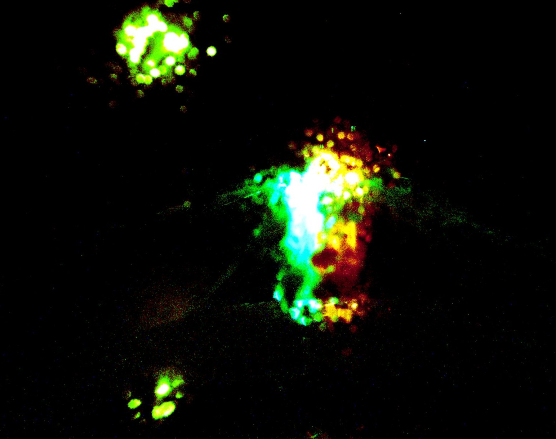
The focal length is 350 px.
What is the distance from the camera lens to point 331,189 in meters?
13.2

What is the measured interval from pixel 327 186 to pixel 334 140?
60626 millimetres

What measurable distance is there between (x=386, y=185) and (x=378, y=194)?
3987mm

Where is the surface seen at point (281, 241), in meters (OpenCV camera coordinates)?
(0.08, 0.44, 7.39)

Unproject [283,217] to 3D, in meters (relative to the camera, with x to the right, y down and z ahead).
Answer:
(0.17, -0.05, 10.69)

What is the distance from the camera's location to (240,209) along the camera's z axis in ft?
44.6

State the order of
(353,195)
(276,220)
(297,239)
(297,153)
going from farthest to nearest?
(297,153) > (353,195) > (276,220) > (297,239)

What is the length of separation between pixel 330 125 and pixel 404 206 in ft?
205

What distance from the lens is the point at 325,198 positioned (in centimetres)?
1342

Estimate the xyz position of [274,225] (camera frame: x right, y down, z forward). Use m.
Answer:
(-0.09, 0.17, 9.37)

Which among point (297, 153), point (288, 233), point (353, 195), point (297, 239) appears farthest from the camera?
point (297, 153)

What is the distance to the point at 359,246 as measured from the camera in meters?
6.55

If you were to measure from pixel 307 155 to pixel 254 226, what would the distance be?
64641 millimetres

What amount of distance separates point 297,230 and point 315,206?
4780 millimetres

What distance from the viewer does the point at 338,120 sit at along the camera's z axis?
7048 centimetres

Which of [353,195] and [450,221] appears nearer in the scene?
[450,221]

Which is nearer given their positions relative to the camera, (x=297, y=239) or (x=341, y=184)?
(x=297, y=239)

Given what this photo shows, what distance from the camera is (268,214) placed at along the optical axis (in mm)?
11597

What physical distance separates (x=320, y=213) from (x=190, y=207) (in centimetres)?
559

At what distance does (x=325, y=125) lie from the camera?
71113 mm

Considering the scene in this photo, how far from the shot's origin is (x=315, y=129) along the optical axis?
7232 centimetres

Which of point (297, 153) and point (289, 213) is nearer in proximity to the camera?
point (289, 213)

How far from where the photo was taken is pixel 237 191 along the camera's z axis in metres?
24.3
